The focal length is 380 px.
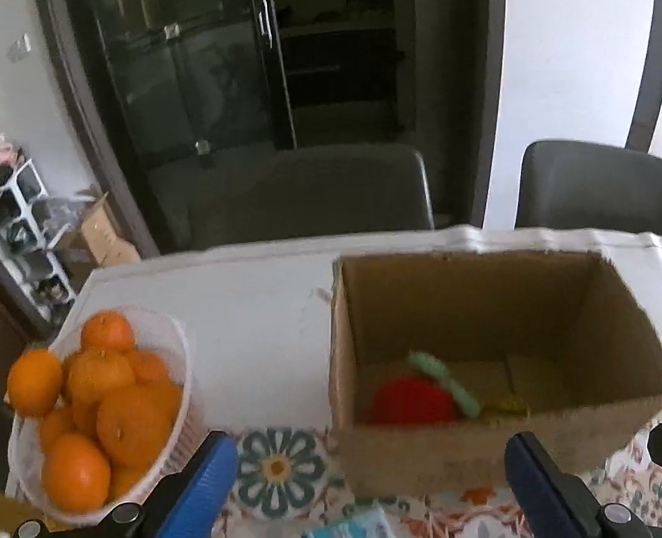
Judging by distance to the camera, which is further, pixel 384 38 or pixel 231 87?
pixel 384 38

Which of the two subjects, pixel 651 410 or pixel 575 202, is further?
pixel 575 202

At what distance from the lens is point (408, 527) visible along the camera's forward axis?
267 mm

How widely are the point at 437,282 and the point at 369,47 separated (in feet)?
9.575

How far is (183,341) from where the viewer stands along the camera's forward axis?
1.176 feet

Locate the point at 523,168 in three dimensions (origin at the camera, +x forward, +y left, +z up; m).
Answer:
(0.556, -0.306, 0.177)

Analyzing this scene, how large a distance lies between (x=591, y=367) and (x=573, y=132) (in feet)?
4.252

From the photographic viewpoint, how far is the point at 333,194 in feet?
1.824

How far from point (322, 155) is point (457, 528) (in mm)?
494

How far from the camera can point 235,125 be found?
4.548 feet

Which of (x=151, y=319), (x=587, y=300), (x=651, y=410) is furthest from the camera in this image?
(x=151, y=319)

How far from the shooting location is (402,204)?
0.549m

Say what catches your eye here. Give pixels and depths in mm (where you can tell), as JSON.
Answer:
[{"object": "green leaf", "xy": [464, 400], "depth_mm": 287}, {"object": "open cardboard box", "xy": [351, 346]}]

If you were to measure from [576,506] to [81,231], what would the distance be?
1691mm

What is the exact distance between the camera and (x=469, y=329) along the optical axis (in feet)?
1.123

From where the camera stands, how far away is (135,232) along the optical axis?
1599mm

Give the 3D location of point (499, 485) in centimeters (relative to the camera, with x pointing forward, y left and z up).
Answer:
(27.1, -14.7, -18.6)

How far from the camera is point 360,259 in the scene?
296mm
